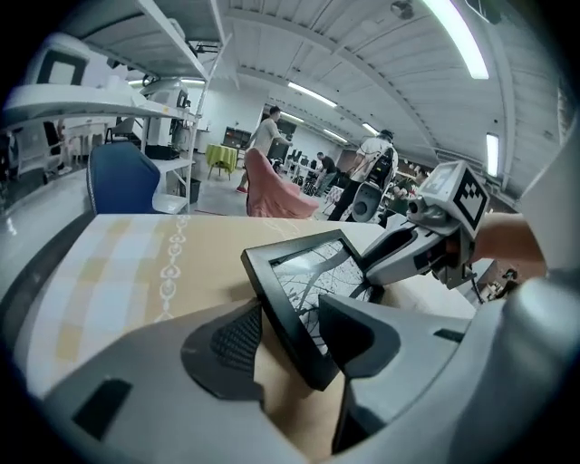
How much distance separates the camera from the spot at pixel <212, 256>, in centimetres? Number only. 14.0
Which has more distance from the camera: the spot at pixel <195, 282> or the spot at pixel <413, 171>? spot at pixel <413, 171>
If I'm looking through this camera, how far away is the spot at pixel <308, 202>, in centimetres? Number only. 111.8
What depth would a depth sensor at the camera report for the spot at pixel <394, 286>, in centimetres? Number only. 21.0
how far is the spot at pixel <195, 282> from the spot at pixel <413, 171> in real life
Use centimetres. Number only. 474.1
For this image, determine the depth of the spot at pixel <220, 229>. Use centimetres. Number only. 18.0
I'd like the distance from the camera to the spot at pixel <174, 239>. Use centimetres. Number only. 13.5
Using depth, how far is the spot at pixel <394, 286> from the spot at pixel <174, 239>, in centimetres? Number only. 35.5
